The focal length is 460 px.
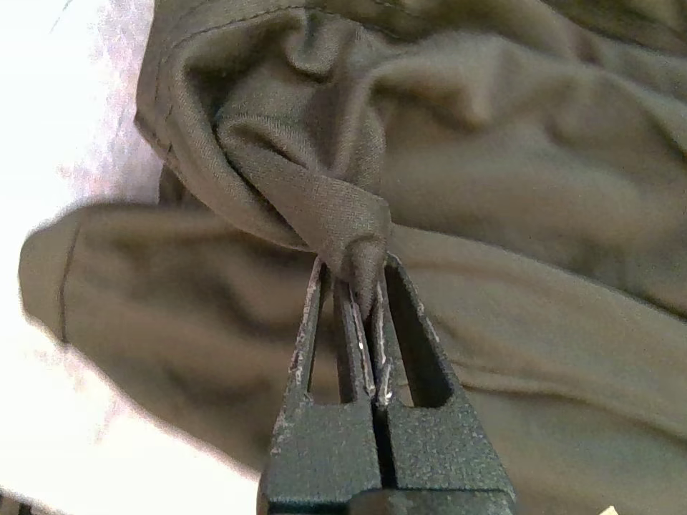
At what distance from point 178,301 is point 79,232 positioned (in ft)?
0.126

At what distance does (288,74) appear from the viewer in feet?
0.471

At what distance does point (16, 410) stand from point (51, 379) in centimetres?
1.7

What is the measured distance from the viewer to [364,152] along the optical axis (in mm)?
145

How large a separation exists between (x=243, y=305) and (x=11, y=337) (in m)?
0.077

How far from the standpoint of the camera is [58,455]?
0.532 feet

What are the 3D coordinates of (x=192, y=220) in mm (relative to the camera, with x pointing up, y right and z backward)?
(12, -48, -145)

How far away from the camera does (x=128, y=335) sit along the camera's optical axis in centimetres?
14.9

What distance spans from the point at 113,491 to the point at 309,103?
160mm

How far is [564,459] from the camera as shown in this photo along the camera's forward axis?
0.171 metres

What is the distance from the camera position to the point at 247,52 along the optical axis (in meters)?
0.139

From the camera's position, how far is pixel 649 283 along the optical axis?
0.571 feet

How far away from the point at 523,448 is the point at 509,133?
0.112 meters

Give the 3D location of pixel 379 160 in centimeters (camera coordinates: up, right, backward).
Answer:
(3.1, 1.1, -15.0)

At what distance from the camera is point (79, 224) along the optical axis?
143 mm

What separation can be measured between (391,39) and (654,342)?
14.3cm

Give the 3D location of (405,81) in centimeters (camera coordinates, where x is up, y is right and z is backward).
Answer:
(5.5, 1.9, -14.6)

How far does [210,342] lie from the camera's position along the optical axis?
150 mm
